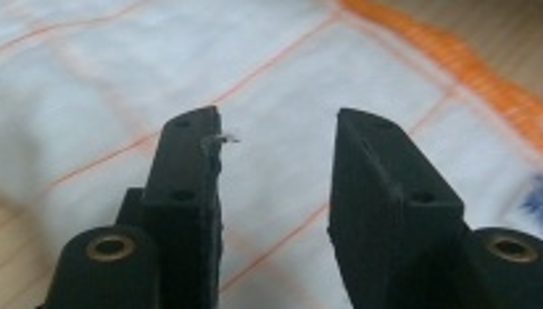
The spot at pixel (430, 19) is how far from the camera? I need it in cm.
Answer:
21 cm.
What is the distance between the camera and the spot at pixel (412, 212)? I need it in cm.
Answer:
7 cm.
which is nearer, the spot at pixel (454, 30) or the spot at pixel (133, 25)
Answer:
The spot at pixel (133, 25).
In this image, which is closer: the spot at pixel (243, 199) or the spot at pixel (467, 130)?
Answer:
The spot at pixel (243, 199).
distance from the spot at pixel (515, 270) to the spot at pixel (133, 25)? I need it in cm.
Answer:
14 cm.
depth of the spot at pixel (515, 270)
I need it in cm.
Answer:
7 cm.
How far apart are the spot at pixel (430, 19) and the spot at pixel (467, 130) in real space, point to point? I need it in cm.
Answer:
5 cm.
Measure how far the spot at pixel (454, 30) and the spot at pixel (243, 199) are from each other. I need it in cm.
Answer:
11 cm.
